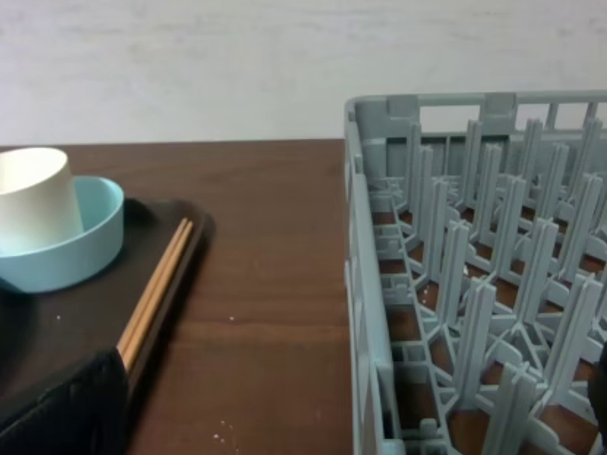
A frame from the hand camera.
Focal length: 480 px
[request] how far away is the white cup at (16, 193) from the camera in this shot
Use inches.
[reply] 13.4 inches
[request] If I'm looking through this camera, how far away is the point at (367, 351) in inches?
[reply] 7.5 inches
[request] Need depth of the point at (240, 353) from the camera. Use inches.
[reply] 12.7 inches
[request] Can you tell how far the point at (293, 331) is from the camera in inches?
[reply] 13.2 inches
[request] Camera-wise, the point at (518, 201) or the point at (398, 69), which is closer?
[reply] The point at (518, 201)
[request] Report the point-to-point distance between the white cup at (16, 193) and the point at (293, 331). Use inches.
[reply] 8.3 inches
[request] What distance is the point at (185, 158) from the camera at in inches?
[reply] 23.1 inches
